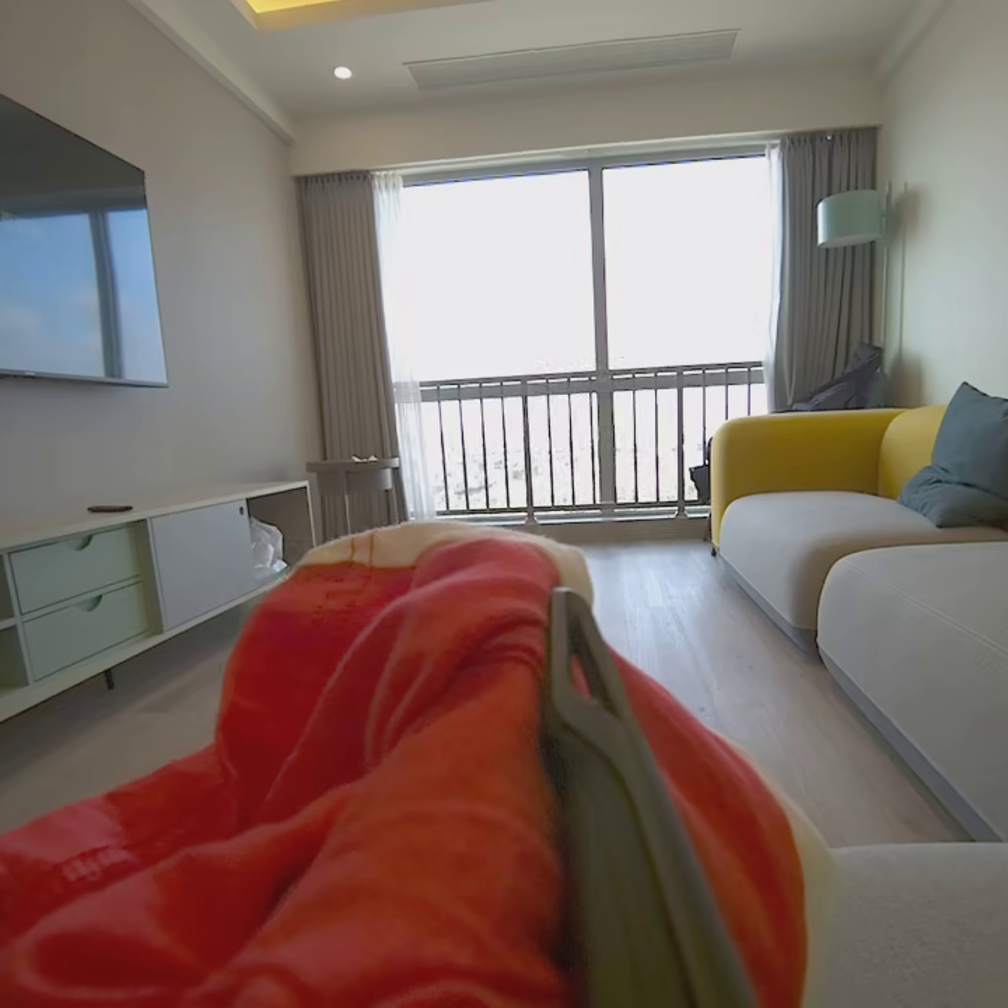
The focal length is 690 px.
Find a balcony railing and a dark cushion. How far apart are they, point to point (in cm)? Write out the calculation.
Balcony railing: pixel (525, 431), depth ≈ 391.2 cm
Dark cushion: pixel (966, 492), depth ≈ 173.1 cm
Gap in the image plane ≈ 118.9 cm
Depth gap = 391.2 - 173.1 = 218.1 cm
Total distance = √(gap in the image plane² + depth gap²) = √(118.9² + 218.1²) = 248.4 cm
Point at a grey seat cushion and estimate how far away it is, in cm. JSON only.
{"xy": [793, 534], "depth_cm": 189.7}
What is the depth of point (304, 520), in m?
2.770
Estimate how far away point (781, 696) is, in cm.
162.7
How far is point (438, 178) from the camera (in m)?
3.843
